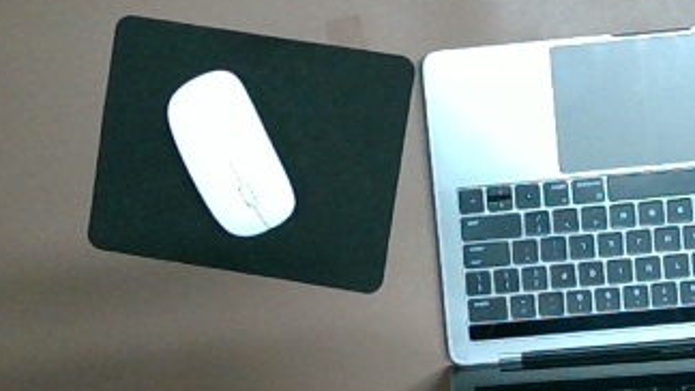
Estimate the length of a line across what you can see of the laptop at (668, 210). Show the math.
Actual size ~ 21.3 cm
Edges: (652, 32), (681, 353)
Size in pixels = sqrt((681 - 652)**2 + (353 - 32)**2) = 322 px
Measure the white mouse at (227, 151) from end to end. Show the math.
Actual size ~ 11.1 cm
Edges: (191, 79), (267, 231)
Size in pixels = sqrt((267 - 191)**2 + (231 - 79)**2) = 170 px
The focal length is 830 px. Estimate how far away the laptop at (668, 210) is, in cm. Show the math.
Distance from the camera = focal length * actual size / size in pixels = 830 * 21.3 / 322 = 54.9 cm
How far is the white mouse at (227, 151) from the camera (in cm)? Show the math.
Distance from the camera = focal length * actual size / size in pixels = 830 * 11.1 / 170 = 54.2 cm
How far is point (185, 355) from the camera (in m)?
0.570
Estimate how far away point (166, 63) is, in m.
0.563
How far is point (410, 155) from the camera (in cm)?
55.8
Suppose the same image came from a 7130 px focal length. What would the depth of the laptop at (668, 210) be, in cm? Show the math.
Distance from the camera = focal length * actual size / size in pixels = 7130 * 21.3 / 322 = 471.6 cm
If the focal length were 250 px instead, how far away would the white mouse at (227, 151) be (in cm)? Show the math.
Distance from the camera = focal length * actual size / size in pixels = 250 * 11.1 / 170 = 16.3 cm
